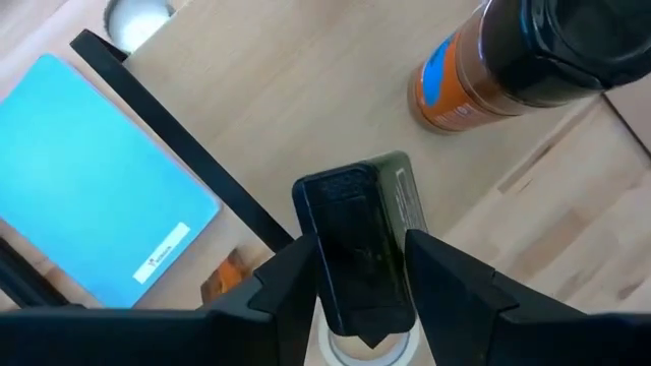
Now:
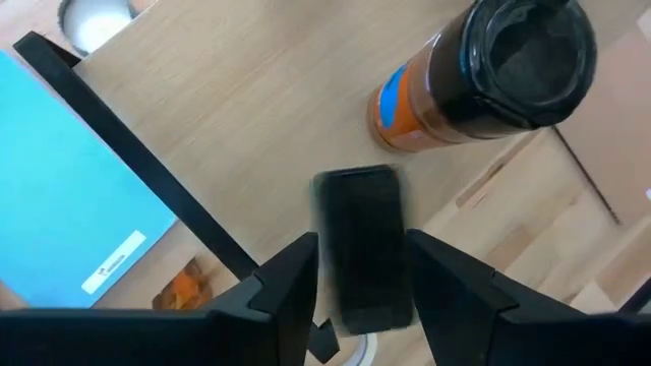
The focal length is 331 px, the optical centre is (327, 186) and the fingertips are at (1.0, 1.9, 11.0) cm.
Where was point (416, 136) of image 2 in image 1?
[465, 112]
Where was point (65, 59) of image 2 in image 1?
[115, 55]
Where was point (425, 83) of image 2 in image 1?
[477, 50]
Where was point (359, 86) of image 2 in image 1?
[398, 67]
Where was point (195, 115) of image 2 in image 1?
[236, 103]
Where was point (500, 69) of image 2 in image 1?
[568, 25]
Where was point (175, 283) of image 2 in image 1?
[220, 271]
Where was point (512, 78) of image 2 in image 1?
[581, 34]
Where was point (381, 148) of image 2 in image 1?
[424, 130]
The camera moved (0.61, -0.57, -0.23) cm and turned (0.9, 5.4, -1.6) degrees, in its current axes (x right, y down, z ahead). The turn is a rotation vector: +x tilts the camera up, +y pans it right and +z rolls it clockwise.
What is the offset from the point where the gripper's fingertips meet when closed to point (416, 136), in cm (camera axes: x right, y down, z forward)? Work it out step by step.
Match in image 1: (465, 112)
Lens distortion: small, but there's too little parallax to triangulate reliably
Depth ≈ 14.8 cm
Right of the camera = (x - centre x) × depth / focal length = (416 - 327) × 14.8 / 331 = 4.0 cm
Down from the camera = (y - centre y) × depth / focal length = (136 - 186) × 14.8 / 331 = -2.2 cm
From the fingertips = (right, down, depth) - fingertips = (4.0, -2.2, 14.8) - (1.0, 1.9, 11.0) = (3.0, -4.1, 3.8) cm
Between the fingers? no
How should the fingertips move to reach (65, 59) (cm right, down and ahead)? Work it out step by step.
Match in image 1: (115, 55)
Lens distortion: small, but there's too little parallax to triangulate reliably
Depth ≈ 15.6 cm
Right of the camera ≈ -12.5 cm
Down from the camera ≈ -6.1 cm
From the fingertips = (right, down, depth) - fingertips = (-12.5, -6.1, 15.6) - (1.0, 1.9, 11.0) = (-13.5, -8.0, 4.6) cm
Between the fingers? no
